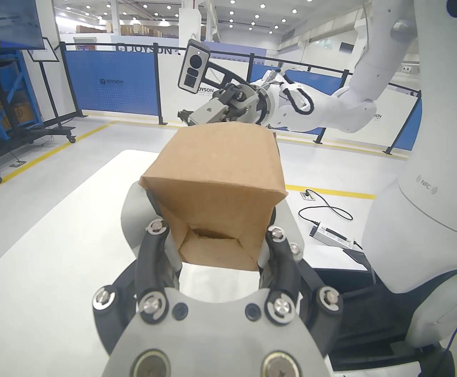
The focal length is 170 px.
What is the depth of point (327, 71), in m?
2.583
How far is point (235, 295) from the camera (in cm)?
30.3
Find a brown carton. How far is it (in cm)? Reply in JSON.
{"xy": [216, 180], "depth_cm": 8.7}
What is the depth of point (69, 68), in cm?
258.4
